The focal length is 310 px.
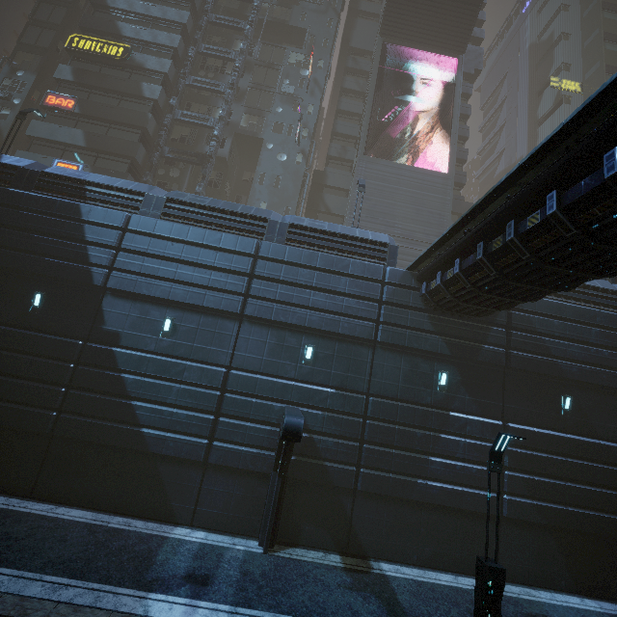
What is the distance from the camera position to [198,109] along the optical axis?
3050 centimetres

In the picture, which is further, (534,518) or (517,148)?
(517,148)

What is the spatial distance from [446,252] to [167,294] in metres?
11.6

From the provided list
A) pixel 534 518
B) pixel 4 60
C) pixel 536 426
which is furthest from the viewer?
pixel 4 60

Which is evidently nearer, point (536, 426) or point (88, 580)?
point (88, 580)

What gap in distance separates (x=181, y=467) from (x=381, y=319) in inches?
400

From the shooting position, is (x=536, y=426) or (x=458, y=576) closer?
(x=458, y=576)

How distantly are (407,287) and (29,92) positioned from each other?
37560 mm

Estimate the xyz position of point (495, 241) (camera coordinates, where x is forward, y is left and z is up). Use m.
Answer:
(9.16, -5.54, 1.99)

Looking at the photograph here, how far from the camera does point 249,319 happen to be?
44.5 feet

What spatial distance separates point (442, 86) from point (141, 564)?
51.5 meters

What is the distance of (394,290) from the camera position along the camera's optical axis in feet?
46.5

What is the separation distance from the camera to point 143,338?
1304 centimetres

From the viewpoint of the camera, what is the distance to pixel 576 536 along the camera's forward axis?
12.6m

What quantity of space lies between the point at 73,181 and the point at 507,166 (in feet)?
207

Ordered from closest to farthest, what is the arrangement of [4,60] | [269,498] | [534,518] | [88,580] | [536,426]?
[88,580] → [269,498] → [534,518] → [536,426] → [4,60]

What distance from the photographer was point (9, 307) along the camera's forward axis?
12.9 metres

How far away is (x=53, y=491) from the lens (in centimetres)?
1154

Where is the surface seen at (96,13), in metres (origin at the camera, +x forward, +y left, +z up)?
(28.83, 19.77, 27.52)

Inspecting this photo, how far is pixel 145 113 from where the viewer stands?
26391 millimetres

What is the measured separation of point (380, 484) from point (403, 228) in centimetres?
2152

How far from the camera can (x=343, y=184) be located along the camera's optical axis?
103 ft

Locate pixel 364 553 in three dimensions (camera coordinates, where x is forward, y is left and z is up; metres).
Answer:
(11.85, -2.17, -9.43)
